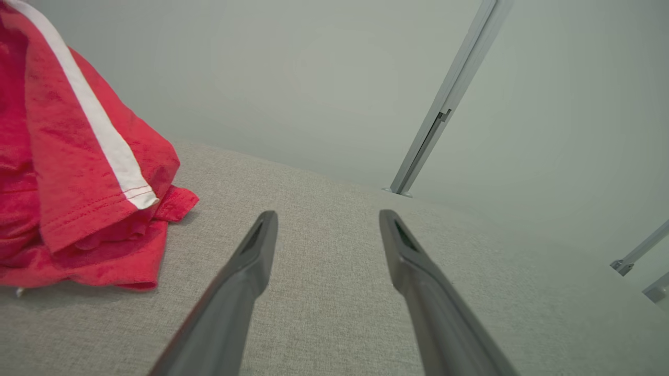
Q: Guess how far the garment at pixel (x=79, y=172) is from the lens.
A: 15.9 centimetres
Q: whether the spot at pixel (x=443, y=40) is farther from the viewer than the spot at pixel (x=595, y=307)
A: Yes
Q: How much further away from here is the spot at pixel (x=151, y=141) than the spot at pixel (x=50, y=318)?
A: 6.1 centimetres
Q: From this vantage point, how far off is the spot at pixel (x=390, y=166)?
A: 72.4 centimetres
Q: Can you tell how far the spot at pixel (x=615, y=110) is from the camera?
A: 64.8 centimetres
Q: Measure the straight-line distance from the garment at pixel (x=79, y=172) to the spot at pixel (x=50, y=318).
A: 9.4 centimetres
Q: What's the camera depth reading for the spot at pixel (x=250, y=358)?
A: 17.0 centimetres
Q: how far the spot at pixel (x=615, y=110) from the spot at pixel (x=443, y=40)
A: 53.3 centimetres
